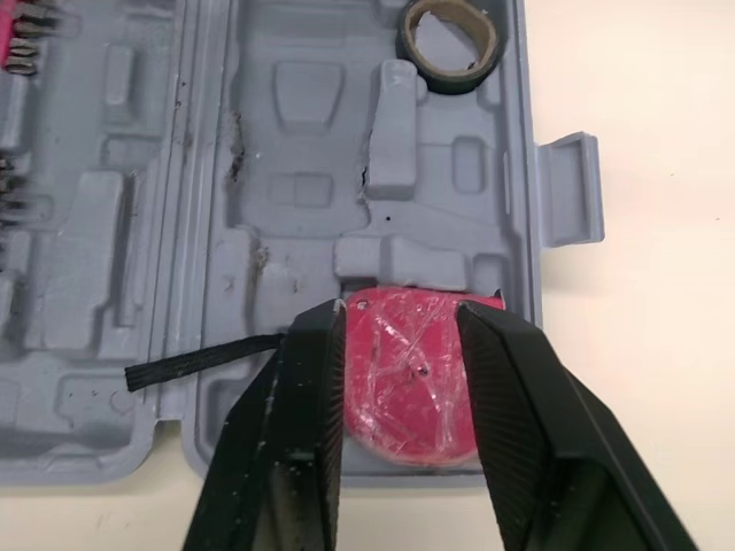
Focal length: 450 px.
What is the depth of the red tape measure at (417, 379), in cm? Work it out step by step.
Real size ≈ 5.7 cm
Edge pixels: (409, 464), (426, 289)
Size in the image = √((426 − 409)² + (464 − 289)²) = 176 px
Depth = focal length × real size ÷ size in the image = 450 × 5.7 ÷ 176 = 14.6 cm
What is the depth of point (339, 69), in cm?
18.1
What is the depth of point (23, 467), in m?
0.134
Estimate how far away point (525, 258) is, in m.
0.162
